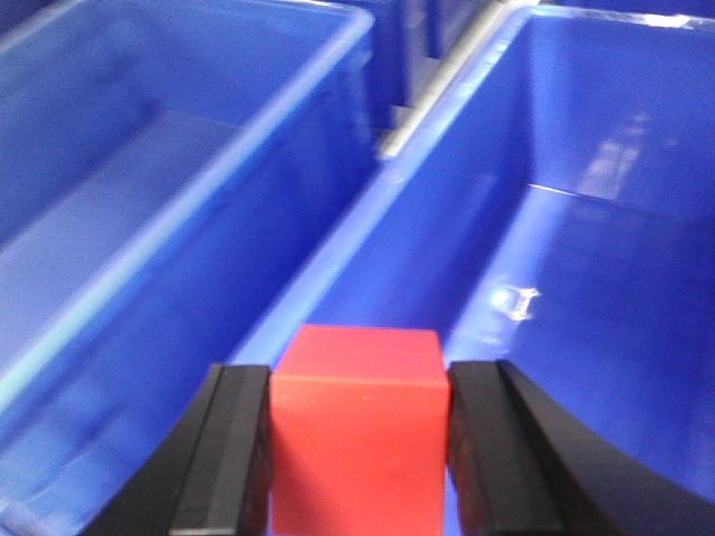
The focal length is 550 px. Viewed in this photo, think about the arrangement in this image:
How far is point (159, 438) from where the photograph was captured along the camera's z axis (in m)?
0.37

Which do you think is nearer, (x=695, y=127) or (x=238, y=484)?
(x=238, y=484)

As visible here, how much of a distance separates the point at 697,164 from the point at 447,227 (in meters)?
0.21

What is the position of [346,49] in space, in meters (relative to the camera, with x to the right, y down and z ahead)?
(-0.009, -0.155, 0.429)

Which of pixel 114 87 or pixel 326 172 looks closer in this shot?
pixel 326 172

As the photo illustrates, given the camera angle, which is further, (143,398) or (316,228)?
(316,228)

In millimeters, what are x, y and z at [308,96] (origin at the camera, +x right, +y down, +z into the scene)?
(-35, -110, 396)

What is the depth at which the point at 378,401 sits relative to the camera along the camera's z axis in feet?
0.34

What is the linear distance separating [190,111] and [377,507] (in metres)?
0.63

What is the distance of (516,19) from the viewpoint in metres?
0.43

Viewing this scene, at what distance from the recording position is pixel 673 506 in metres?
0.07

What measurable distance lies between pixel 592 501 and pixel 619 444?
34.4cm

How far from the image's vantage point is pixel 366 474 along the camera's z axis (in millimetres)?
106

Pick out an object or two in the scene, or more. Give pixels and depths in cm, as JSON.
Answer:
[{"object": "red cube", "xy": [355, 430], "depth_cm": 10.4}]

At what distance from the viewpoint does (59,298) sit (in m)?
0.51

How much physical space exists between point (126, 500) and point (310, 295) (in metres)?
0.20

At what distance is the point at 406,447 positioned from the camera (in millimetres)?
105

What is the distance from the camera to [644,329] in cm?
41.8
